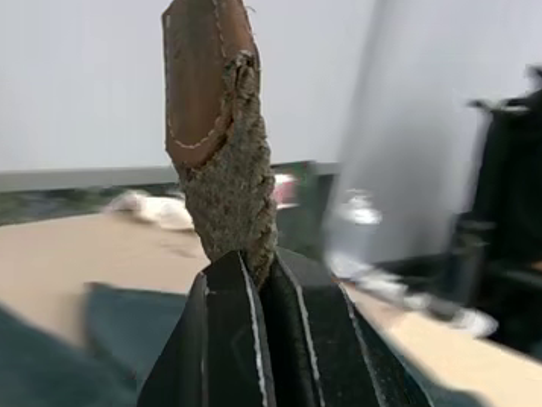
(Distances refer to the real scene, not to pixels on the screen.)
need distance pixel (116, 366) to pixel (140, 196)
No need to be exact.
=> 37 centimeters
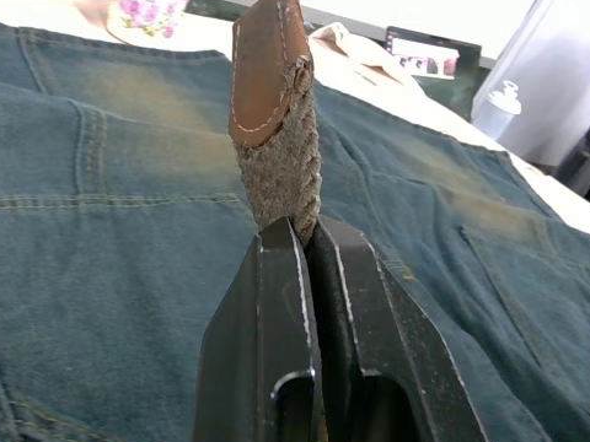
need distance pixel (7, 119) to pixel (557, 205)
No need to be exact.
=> 56 centimeters
